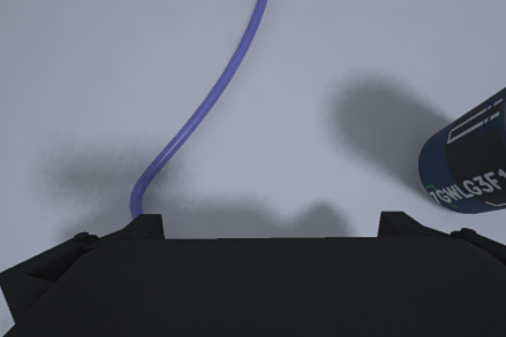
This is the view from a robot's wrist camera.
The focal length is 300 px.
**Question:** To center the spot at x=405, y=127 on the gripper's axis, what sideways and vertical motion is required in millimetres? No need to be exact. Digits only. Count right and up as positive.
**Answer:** +86, +33

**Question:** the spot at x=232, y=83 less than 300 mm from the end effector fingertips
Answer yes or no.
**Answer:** yes

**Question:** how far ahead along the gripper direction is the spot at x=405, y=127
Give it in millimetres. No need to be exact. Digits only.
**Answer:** 72

